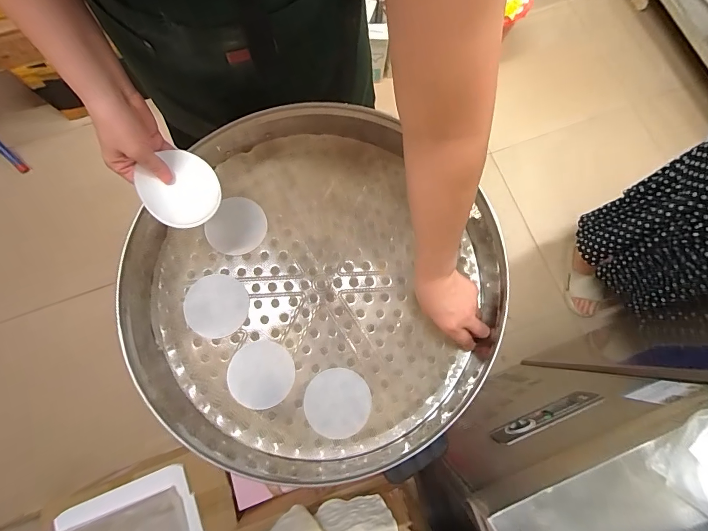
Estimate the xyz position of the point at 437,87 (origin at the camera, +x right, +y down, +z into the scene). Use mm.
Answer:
(62, -132, 260)

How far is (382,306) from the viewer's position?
0.55m

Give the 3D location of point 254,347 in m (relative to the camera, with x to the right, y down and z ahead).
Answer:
(-0.149, 0.123, 0.520)

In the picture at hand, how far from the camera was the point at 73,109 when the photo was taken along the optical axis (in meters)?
1.20

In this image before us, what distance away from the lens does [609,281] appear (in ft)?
3.17

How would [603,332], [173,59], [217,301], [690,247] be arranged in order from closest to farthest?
[173,59], [217,301], [690,247], [603,332]

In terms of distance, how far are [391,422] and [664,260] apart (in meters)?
0.79

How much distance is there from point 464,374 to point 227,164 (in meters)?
0.50

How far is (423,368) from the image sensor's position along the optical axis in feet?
1.72

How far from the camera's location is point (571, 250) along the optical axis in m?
1.17

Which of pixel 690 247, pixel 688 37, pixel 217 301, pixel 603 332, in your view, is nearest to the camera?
pixel 217 301

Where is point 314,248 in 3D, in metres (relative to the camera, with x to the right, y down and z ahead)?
(-0.064, -0.027, 0.562)

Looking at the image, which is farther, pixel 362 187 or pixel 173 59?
pixel 362 187

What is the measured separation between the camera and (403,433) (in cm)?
50.0

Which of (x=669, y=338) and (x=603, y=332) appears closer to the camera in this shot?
(x=669, y=338)

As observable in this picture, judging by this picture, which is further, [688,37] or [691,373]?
[688,37]

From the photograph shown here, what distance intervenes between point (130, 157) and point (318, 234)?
10.61 inches

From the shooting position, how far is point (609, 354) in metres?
1.08

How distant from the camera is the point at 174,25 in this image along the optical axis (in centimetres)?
39.1

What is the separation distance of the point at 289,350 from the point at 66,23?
44.3 centimetres

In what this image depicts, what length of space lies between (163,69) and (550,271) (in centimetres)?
121.8

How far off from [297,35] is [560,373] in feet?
2.44

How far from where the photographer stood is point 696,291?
0.83m
